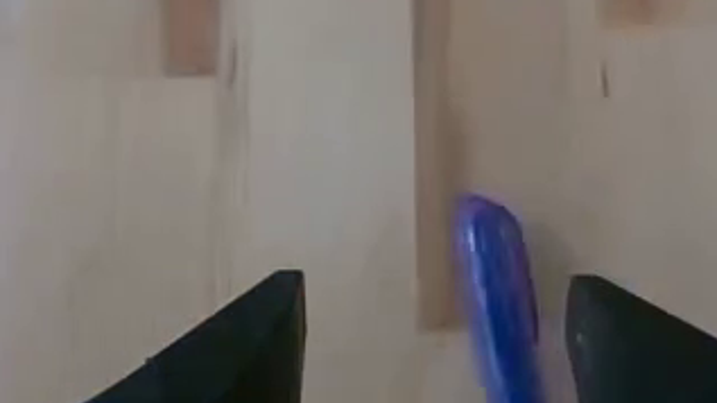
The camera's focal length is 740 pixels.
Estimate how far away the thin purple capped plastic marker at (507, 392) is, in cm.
15.1
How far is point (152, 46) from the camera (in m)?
0.162
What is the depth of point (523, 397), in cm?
14.4
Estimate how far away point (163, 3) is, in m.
0.163
